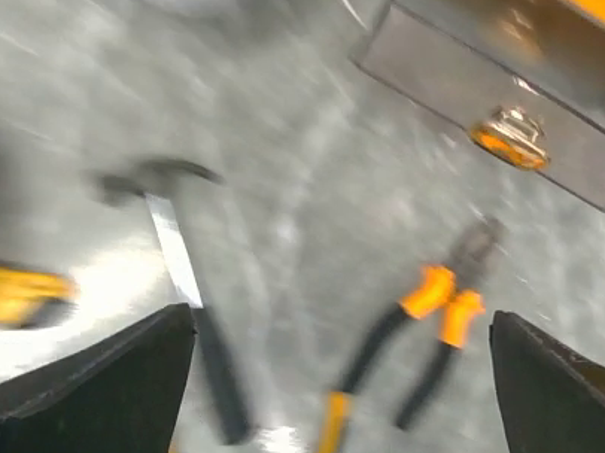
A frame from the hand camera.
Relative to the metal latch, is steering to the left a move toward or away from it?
away from
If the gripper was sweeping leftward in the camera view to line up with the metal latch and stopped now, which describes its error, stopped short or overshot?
overshot
